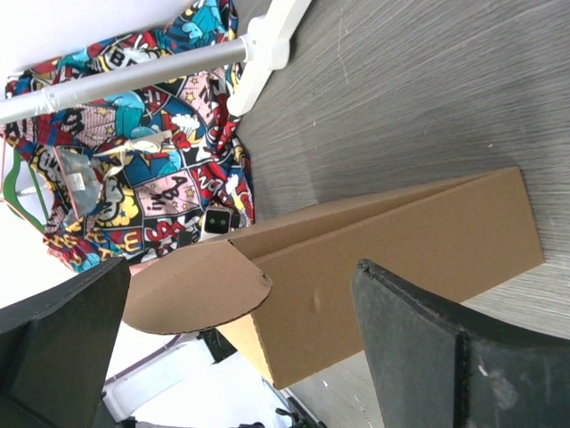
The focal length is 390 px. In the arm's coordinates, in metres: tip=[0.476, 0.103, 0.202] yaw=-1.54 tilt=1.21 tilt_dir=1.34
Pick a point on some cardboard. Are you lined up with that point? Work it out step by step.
Cardboard: at (447, 231)
Spot straight below the gripper: (562, 178)
Gap right in the picture ≈ -0.009 m
Gap up in the picture ≈ -0.026 m
Picture right, in the arm's axes = (cos(yaw), sin(yaw)) = (cos(-1.54), sin(-1.54)) = (0.031, -1.000)
Picture up, in the arm's axes = (-sin(yaw), cos(yaw)) = (1.000, 0.031)
Move = gap right × picture right + gap up × picture up = -0.009 × (0.031, -1.000) + (-0.026) × (1.000, 0.031) = (-0.026, 0.008) m
Target = tip + move = (0.476, 0.103) + (-0.026, 0.008) = (0.450, 0.111) m
Distance to move = √((-0.026)² + 0.008²) = 0.027 m
Lined up (within 0.02 m)? 0.027 ≥ 0.02, so no
